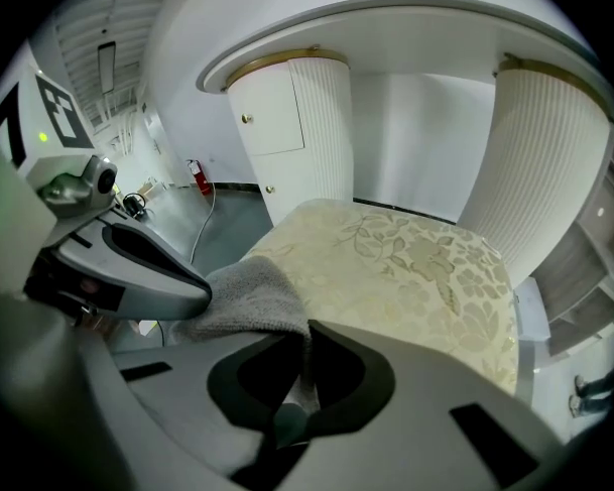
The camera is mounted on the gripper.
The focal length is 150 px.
- Range to the spot at column 399, row 224 (inches)?
- 7.0 inches
- Estimate the distance between the camera and the spot at column 354, row 163. (in inches)
- 29.2 inches
- In this picture, how far from the camera is the spot at column 178, row 177 (inches)?
- 87.0 inches
